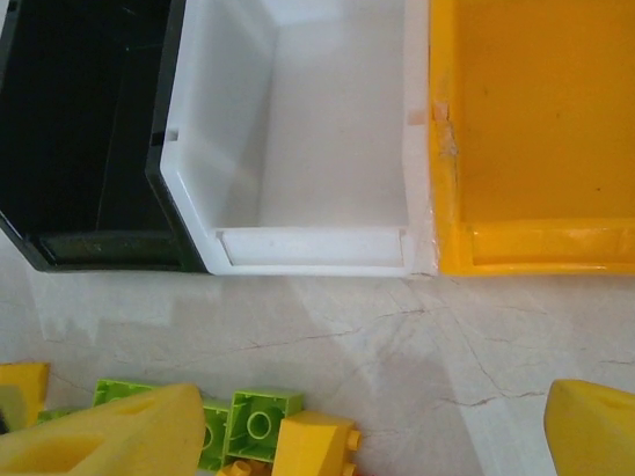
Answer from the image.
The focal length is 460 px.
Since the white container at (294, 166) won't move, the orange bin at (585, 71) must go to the left in the image to meet it.
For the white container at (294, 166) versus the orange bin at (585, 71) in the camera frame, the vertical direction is down.
